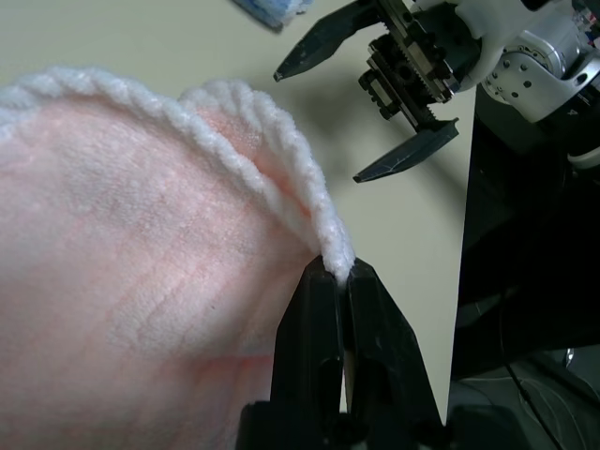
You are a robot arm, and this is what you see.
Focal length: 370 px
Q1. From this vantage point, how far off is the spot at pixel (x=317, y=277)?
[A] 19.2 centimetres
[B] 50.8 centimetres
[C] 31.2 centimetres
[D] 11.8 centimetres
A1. D

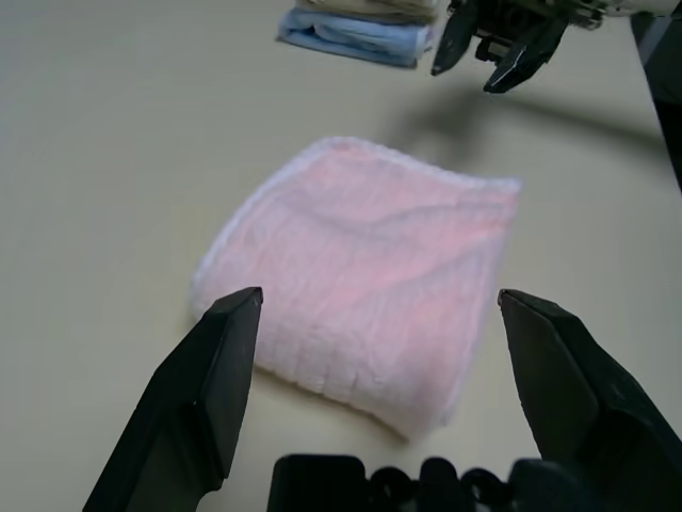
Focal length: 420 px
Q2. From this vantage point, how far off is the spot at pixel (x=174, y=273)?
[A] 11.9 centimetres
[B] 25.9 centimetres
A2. B

